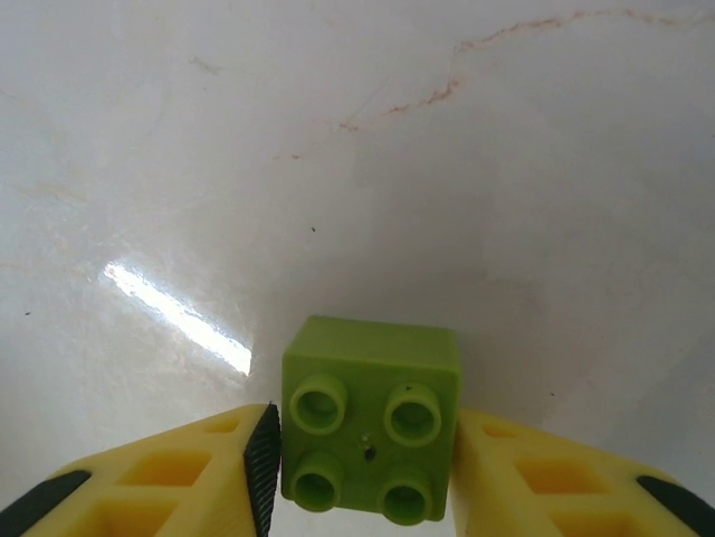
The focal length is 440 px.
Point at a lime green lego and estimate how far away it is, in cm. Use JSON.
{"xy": [371, 388], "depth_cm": 8.0}
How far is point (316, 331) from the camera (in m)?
0.088
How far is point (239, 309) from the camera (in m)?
0.097
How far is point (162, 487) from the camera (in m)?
0.060
